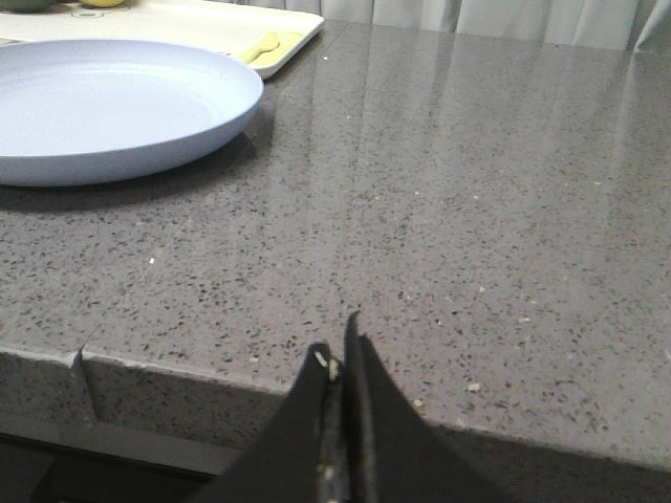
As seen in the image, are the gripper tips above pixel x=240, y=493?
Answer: Yes.
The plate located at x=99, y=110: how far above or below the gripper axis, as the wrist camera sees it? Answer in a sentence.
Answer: Viewed through the wrist-mounted camera, the plate located at x=99, y=110 is displaced vertically from the gripper's boresight by 2.8 centimeters up.
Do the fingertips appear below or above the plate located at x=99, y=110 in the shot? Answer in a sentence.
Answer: In the shot, the fingertips are below the plate located at x=99, y=110.
